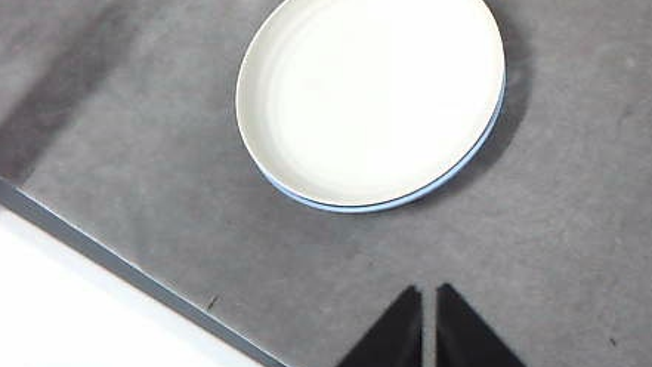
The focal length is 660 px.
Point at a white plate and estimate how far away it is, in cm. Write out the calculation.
Location: (373, 79)
Opposite edges: (250, 153), (493, 18)
Apparent size = sqrt((493 - 250)^2 + (153 - 18)^2) = 278 px
Physical size ≈ 20.2 cm
Distance = focal length * physical size / apparent size = 660 * 20.2 / 278 = 48.0 cm
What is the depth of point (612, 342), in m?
0.391
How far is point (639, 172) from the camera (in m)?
0.434
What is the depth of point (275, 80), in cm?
52.7
